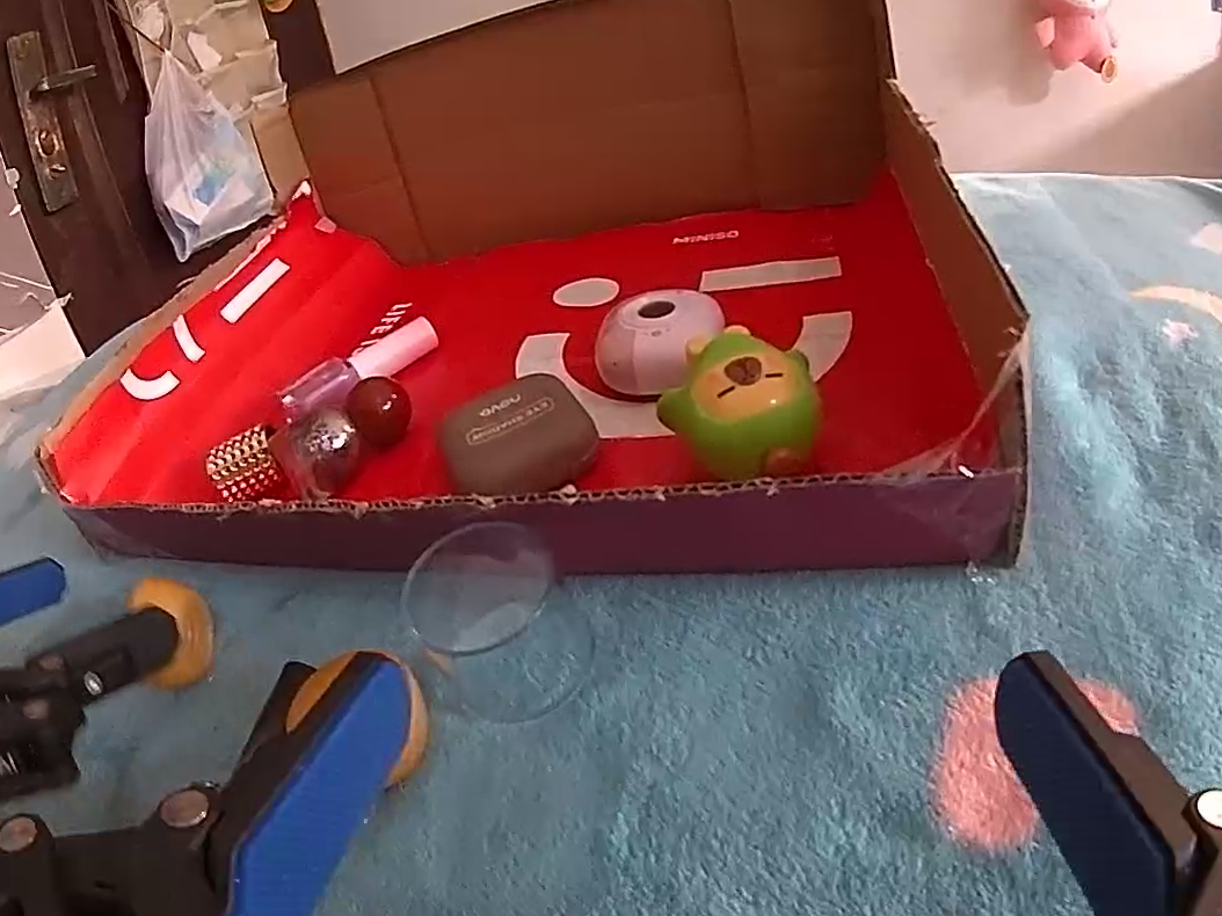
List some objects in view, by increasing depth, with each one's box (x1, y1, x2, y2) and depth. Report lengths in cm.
clear plastic cup: [402, 522, 592, 724]; 14.1 cm
green toy figure: [657, 326, 822, 480]; 18.5 cm
white round container: [595, 290, 726, 398]; 23.4 cm
dark red ball: [345, 377, 413, 450]; 23.9 cm
pink lip gloss tube: [278, 318, 438, 427]; 26.4 cm
white plastic bag: [145, 52, 274, 261]; 76.2 cm

